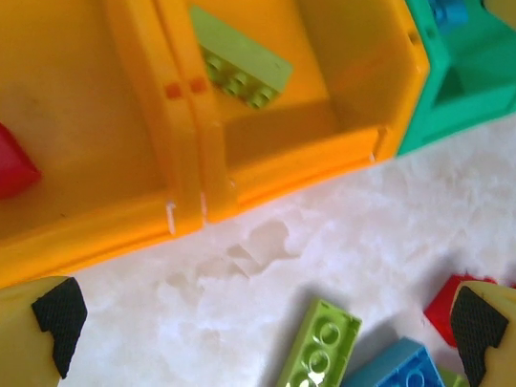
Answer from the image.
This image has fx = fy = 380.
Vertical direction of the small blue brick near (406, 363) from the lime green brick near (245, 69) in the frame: down
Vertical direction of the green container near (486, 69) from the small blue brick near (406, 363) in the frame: up
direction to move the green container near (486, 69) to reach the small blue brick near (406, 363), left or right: left
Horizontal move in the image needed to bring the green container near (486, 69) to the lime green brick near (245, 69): left.
